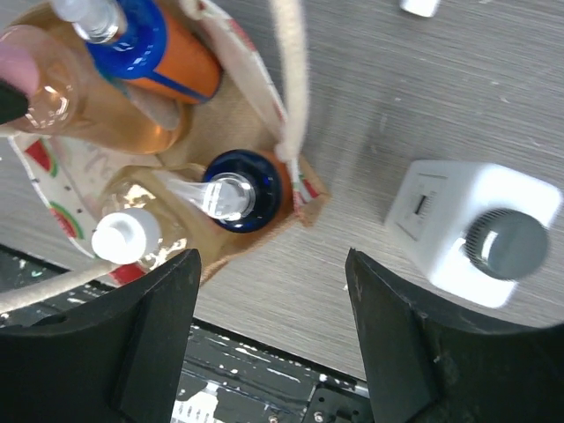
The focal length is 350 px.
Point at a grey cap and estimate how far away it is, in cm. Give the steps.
Position in the image: (513, 245)
Endpoints: (490, 276), (522, 213)
Apparent size = √((522 - 490)² + (276 - 213)²) = 71 px
Physical size ≈ 3.4 cm
Distance from the camera = focal length · physical size / apparent size = 350 · 3.4 / 71 = 16.8 cm
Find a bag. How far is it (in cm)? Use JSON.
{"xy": [57, 189], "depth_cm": 23.8}
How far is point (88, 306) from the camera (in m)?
0.09
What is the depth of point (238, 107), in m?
0.35
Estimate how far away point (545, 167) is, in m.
0.32
